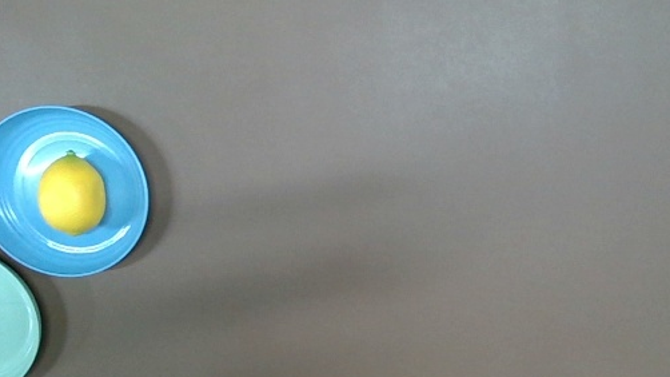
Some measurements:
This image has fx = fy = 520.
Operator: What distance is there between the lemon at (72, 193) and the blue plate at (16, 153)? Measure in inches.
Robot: 4.2 inches
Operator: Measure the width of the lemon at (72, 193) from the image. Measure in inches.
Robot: 2.9 inches
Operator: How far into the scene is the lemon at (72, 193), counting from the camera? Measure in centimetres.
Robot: 55.1 centimetres
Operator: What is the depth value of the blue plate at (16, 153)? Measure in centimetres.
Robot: 58.8 centimetres
